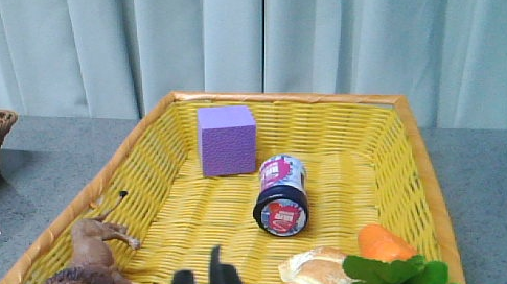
Q: To place the yellow basket at (359, 144) at the brown toy animal, would a person move it down or up in the picture?
A. down
B. up
A: A
Q: Which way across the photo must the purple block at (226, 126) be dragged so that it reaches the yellow basket at (359, 144)? Pick right or left.
A. right
B. left
A: A
Q: Seen from the camera, does the purple block at (226, 126) appear farther or closer than the brown toy animal?
A. closer
B. farther
A: B
Q: The yellow basket at (359, 144) stays put; if you carried the brown toy animal there, would you move it right or left across the image?
A. left
B. right
A: B
Q: is the brown toy animal down or up from the purple block at (226, 126) in the frame
A. down
B. up
A: A
Q: Imagine the robot picked up the brown toy animal and placed it at the yellow basket at (359, 144). Would it have moved the object closer to the camera or farther from the camera?
A. closer
B. farther
A: B
Q: Given a maximum jaw aperture of 3 cm, is the purple block at (226, 126) narrow enough to be grasped between the jaws?
A. Yes
B. No
A: B
